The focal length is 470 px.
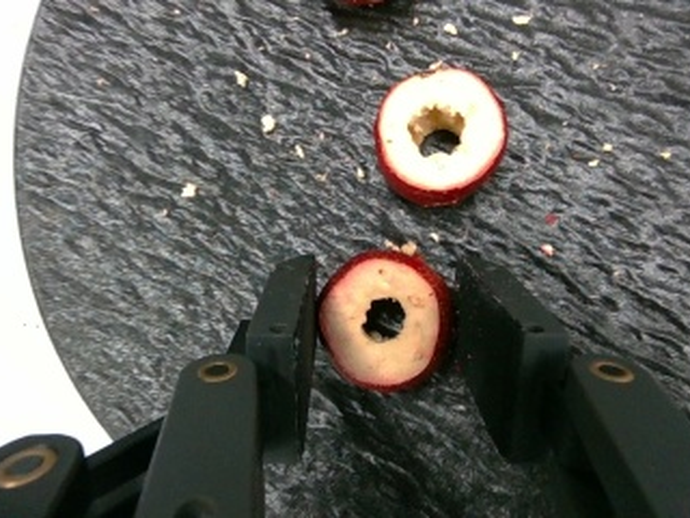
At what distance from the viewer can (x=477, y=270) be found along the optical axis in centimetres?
8.7

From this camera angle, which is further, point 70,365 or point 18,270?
point 18,270

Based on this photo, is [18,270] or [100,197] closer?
[100,197]

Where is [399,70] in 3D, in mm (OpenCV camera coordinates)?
(14, -48, 118)

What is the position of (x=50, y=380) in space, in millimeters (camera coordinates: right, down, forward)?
(-98, 40, 155)

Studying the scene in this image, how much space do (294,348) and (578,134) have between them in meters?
0.083

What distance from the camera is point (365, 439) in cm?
11.4

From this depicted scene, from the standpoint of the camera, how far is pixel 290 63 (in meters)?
0.125

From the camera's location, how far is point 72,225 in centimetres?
13.1

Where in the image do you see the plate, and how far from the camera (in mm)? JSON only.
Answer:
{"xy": [158, 195], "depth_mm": 131}

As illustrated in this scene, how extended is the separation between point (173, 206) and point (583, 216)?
0.105m

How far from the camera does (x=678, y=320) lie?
0.097 meters

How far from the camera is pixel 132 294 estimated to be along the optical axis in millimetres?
130

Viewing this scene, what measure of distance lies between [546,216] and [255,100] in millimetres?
81

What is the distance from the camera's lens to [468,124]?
0.098 metres

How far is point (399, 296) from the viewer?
8.2 centimetres

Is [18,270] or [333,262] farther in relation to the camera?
[18,270]

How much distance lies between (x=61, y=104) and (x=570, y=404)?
0.144 m
